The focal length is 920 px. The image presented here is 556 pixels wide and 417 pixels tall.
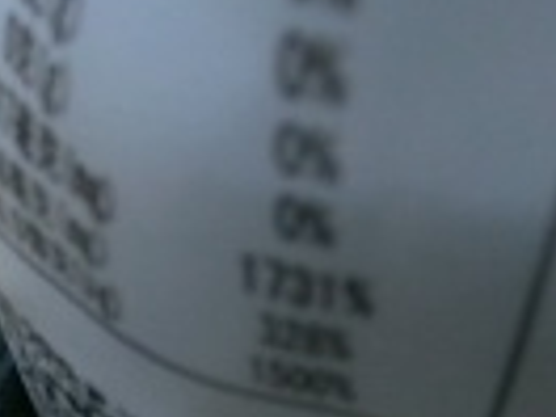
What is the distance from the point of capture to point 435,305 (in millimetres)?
40

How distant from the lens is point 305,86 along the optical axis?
36 mm

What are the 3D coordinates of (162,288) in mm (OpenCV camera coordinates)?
(-6, 4, 43)

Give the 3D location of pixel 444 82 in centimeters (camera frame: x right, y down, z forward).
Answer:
(0.6, -0.5, 3.5)

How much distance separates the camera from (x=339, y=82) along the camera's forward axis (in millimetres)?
35

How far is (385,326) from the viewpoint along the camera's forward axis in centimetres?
4.1

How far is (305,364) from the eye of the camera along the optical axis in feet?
0.142

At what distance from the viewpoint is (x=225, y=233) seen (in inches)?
1.59

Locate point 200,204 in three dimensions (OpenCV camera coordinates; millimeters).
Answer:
(-3, 0, 40)

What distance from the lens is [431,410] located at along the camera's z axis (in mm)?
43

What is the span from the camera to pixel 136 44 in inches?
1.49

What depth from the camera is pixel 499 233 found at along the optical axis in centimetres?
3.7
